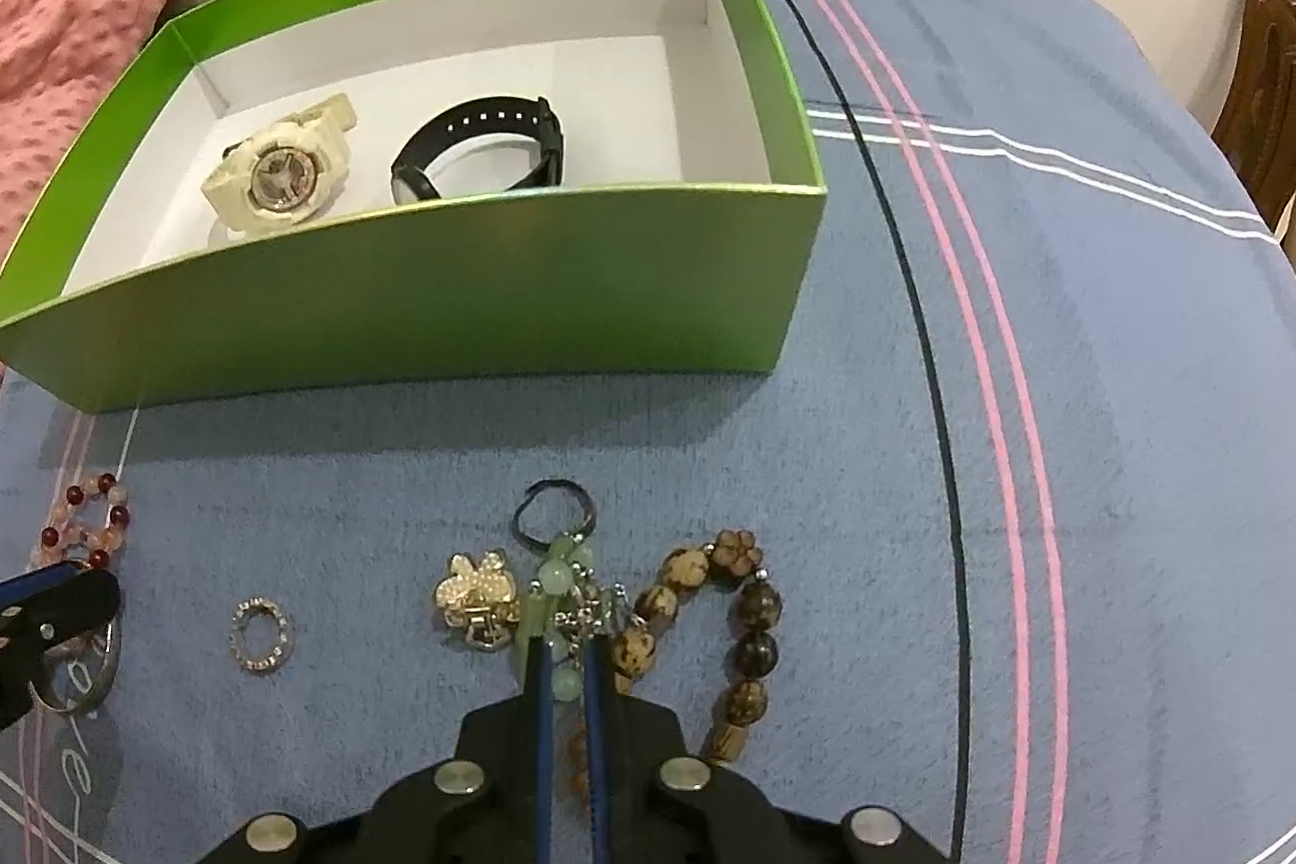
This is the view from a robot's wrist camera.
Would a robot be mistaken if it reported that the gold flower charm at (478, 599) appears left of the cream watch at (283, 174) in the camera image?
(a) yes
(b) no
Answer: (a)
Suppose a half-photo thumbnail must include the cream watch at (283, 174). Which half, right or left, should it show?
(a) right
(b) left
Answer: (b)
